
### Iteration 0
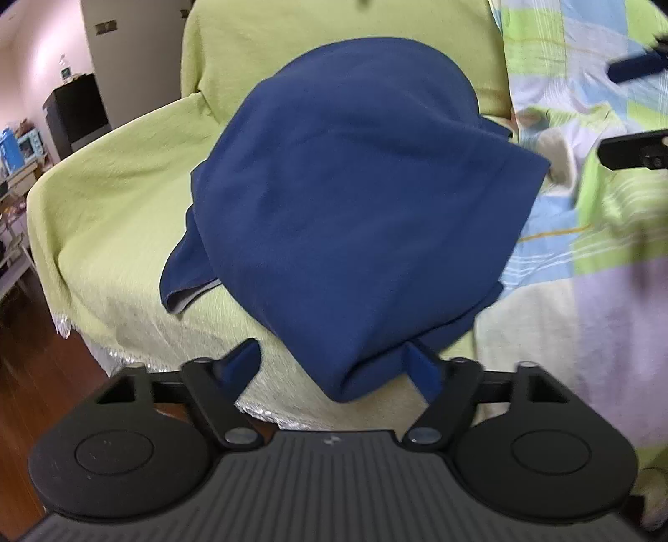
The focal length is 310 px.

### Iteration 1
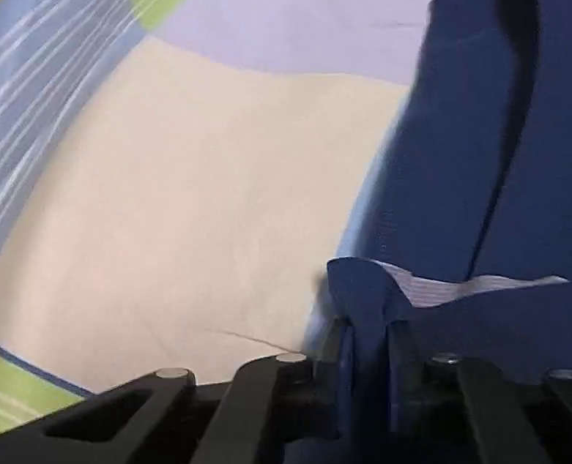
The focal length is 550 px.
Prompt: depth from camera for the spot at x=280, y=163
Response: Around 22.6 cm.

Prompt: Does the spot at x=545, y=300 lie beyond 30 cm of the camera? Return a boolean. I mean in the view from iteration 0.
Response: false

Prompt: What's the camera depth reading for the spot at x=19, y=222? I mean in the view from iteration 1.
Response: Roughly 19.8 cm.

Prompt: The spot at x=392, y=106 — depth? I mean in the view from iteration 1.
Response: It's about 23.1 cm away.

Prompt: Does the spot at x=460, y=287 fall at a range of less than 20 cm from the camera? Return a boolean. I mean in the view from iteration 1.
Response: true

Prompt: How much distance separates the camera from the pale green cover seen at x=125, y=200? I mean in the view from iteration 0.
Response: I'd estimate 52.1 cm.

